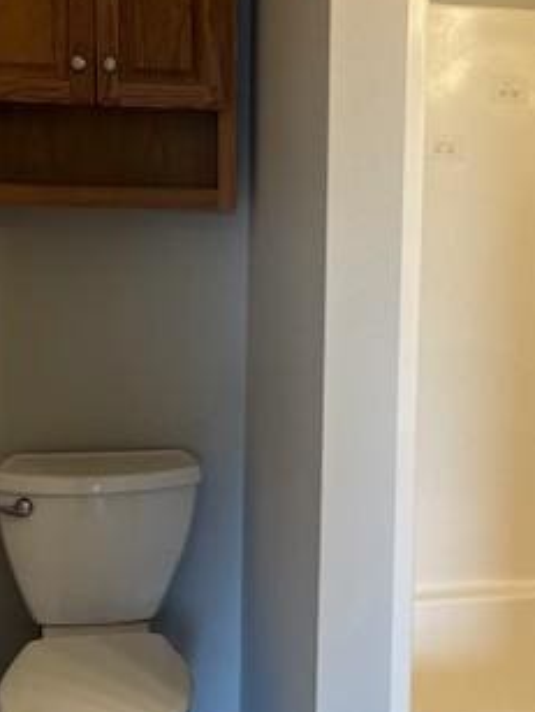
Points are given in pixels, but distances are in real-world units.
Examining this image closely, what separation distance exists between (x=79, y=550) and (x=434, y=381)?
0.84 metres

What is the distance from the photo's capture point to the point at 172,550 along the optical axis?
2.65 metres

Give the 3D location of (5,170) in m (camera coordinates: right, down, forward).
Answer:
(-0.57, -0.41, 2.66)

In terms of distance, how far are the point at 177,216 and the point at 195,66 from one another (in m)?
0.37

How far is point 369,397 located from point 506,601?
100 centimetres

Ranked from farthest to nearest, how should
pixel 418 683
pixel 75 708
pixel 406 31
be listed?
pixel 418 683, pixel 75 708, pixel 406 31

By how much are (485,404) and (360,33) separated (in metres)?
1.12

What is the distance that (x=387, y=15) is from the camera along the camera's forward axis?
180cm

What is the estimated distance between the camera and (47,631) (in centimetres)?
263

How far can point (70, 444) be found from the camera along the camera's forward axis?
2.78m

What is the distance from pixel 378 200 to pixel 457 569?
3.76 ft

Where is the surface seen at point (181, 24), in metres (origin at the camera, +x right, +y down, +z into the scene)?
(-0.18, -0.70, 2.51)

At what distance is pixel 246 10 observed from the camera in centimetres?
268

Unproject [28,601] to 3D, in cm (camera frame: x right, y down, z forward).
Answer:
(-50, 52, 261)

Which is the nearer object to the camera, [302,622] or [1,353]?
[302,622]

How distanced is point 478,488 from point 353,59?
1.21m

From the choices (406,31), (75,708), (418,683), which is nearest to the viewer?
(406,31)

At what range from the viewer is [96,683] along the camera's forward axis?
2.32 metres

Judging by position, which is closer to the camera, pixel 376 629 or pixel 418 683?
pixel 376 629

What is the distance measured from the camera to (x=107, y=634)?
2.58 m

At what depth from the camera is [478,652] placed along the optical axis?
266 centimetres

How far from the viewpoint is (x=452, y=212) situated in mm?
2643

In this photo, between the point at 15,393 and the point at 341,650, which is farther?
the point at 15,393
